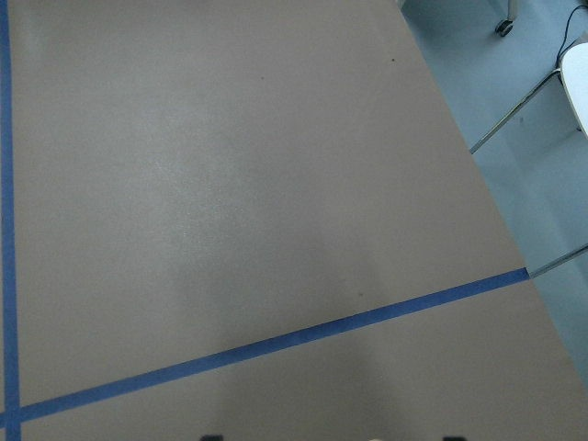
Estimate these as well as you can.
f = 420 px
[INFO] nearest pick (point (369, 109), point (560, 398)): Point (560, 398).
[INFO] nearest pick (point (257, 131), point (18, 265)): Point (18, 265).
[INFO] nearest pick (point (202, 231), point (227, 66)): Point (202, 231).
